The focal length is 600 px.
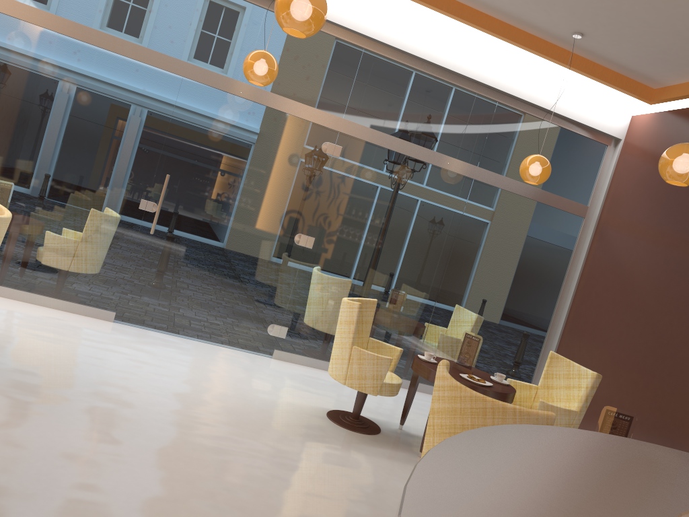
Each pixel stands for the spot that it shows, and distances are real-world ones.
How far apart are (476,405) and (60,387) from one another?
2750 millimetres

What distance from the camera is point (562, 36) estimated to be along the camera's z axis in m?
5.95

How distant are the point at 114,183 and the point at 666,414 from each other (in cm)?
560

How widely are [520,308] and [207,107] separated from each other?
419cm

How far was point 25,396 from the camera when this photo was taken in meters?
3.63

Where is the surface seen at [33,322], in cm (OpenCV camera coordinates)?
(-267, 55, 512)

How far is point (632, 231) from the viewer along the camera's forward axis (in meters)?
6.54

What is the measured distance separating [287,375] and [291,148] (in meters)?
2.30

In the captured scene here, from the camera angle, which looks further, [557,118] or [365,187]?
[557,118]

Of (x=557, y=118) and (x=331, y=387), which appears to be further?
(x=557, y=118)

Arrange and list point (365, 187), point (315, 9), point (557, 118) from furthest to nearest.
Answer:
point (557, 118), point (365, 187), point (315, 9)

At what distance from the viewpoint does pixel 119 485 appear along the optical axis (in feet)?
9.68

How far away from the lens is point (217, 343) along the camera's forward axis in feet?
20.3

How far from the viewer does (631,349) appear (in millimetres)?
6092

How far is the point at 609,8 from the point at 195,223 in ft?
14.0

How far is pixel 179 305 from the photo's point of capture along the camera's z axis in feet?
19.8

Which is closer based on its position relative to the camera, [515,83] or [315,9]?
[315,9]

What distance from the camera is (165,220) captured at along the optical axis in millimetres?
5904

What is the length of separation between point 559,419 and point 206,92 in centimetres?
438

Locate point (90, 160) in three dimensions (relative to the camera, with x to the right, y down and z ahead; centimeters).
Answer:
(-241, -93, 566)

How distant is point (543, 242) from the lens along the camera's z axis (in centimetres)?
705

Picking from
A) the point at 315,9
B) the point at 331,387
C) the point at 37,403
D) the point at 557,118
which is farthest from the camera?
the point at 557,118

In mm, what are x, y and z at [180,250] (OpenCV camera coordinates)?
(-1641, -78, 5977)
